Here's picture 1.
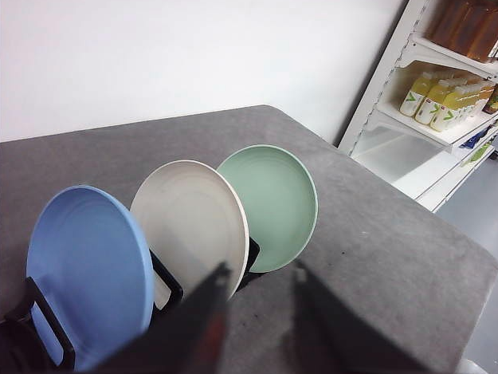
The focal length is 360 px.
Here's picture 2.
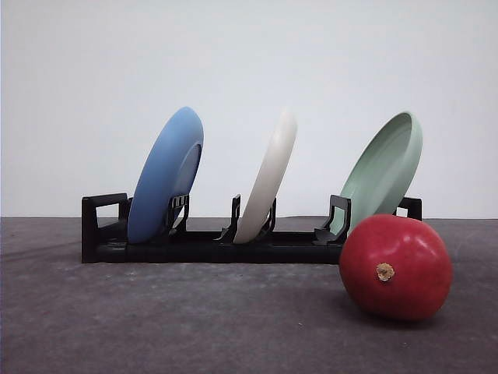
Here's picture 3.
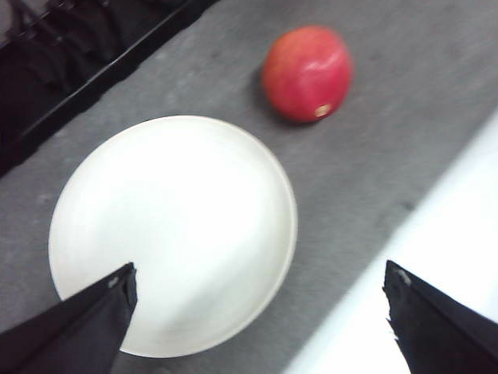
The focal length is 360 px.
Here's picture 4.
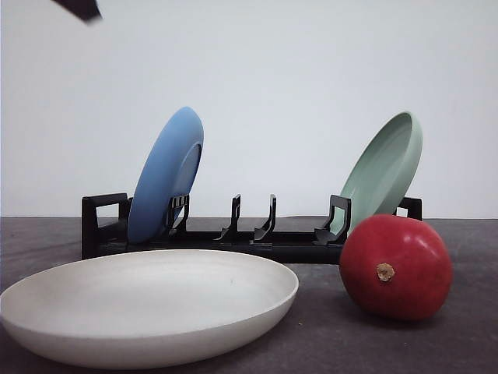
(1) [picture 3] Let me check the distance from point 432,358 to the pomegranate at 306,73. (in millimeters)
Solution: approximately 250 mm
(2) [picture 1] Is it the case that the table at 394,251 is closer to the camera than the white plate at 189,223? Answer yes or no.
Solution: no
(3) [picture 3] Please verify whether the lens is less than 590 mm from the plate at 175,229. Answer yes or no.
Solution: yes
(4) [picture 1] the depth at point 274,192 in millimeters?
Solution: approximately 588 mm
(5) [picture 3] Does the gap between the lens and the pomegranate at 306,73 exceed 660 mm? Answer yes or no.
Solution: no
